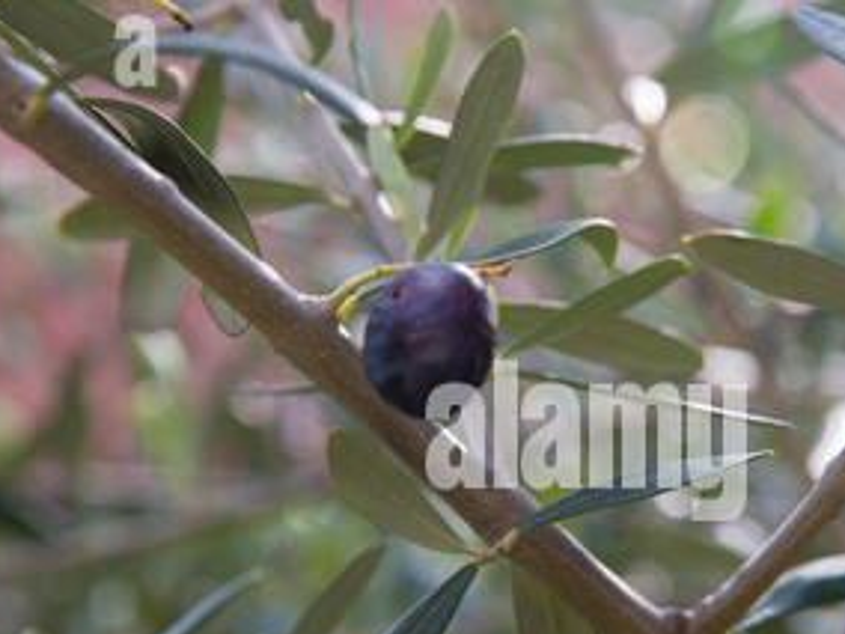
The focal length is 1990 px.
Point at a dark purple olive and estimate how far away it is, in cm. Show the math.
Location: (429, 334)
Endpoints: (388, 400), (471, 272)
Size in pixels = √((471 - 388)² + (400 - 272)²) = 153 px
Actual size ≈ 1.8 cm
Depth = focal length × actual size / size in pixels = 1990 × 1.8 / 153 = 23.4 cm
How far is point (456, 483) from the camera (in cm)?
25.1
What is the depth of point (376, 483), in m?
0.26
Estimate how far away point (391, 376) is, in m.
0.24
